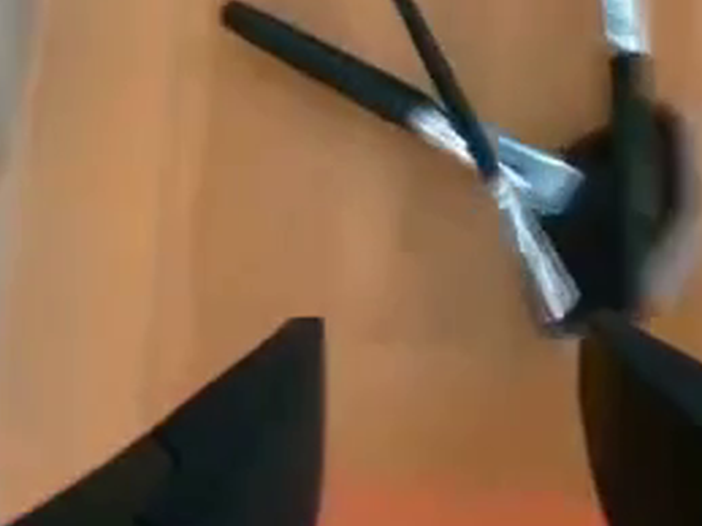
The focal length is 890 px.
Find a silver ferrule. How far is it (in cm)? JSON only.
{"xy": [548, 283], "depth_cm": 24.7}
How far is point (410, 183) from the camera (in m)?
0.263
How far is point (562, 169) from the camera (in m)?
0.246
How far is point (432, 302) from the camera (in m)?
0.254
